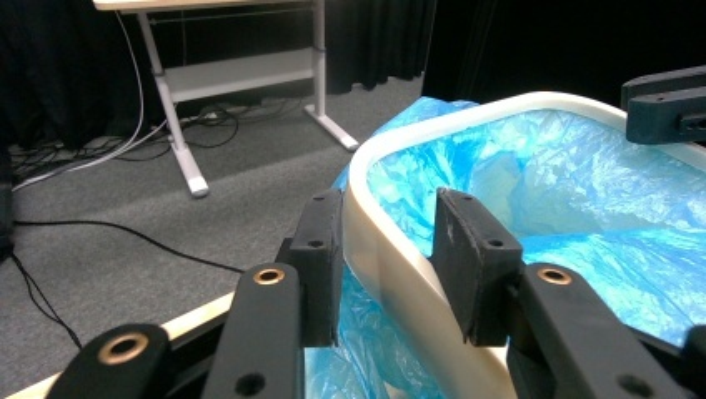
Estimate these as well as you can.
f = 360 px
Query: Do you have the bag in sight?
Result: yes
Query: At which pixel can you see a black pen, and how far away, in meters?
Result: I can't tell, because I don't see any black pen.
